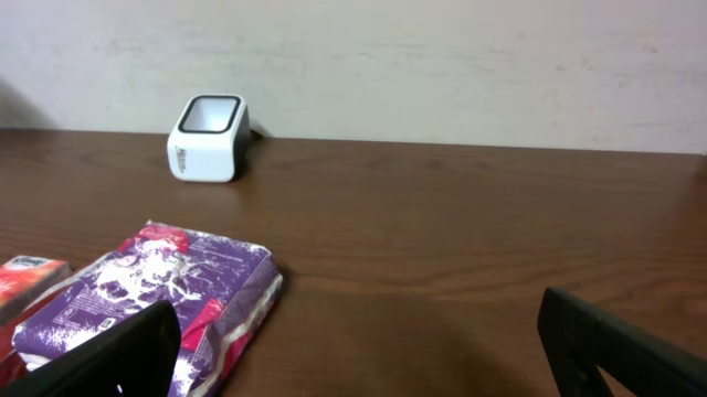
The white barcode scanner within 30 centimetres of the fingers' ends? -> Nope.
